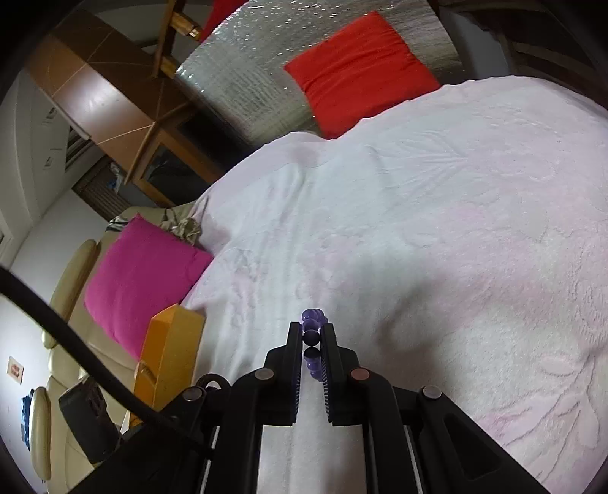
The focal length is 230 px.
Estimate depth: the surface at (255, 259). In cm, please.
39.4 centimeters.

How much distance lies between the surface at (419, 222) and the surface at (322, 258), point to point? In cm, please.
approx 11.9 centimeters

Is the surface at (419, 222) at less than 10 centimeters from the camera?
no

